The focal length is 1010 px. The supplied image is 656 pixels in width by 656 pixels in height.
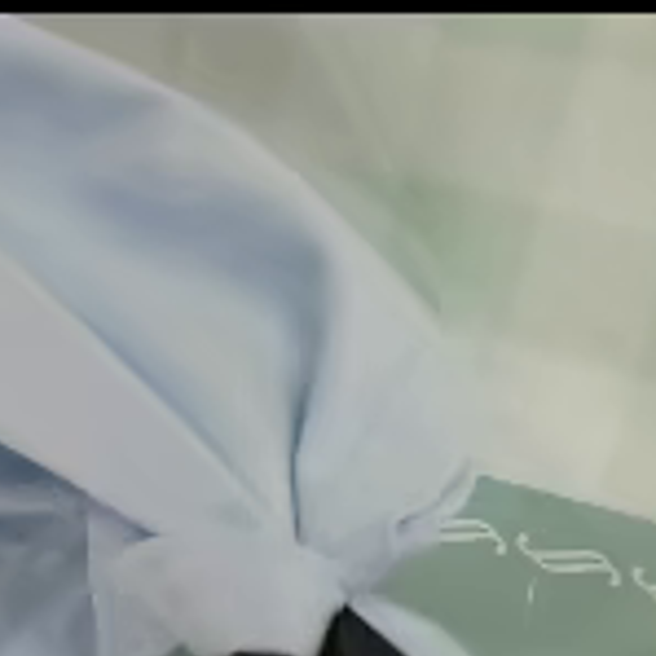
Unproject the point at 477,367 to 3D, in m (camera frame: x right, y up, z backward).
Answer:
(0.046, -0.012, -0.310)

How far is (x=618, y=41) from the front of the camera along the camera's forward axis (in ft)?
0.948

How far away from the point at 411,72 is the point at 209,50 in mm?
61

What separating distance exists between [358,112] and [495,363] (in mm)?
85

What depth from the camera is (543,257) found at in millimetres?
302

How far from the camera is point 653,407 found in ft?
0.992

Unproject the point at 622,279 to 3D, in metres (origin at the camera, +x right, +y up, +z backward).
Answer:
(0.086, 0.014, -0.299)

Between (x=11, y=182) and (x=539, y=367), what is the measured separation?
0.162 metres

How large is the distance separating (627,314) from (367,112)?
0.096m

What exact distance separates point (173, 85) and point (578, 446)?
0.540 ft

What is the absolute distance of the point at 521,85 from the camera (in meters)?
0.296

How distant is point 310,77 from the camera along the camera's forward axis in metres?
0.306

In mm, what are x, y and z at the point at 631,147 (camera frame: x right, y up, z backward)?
(85, 50, -293)

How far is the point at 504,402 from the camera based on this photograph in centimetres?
31.0

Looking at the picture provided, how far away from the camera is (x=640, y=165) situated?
0.293 meters

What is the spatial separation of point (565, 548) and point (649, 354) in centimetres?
6.6

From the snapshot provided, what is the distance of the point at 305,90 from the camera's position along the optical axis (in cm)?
30.7

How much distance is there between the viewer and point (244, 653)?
0.162 meters
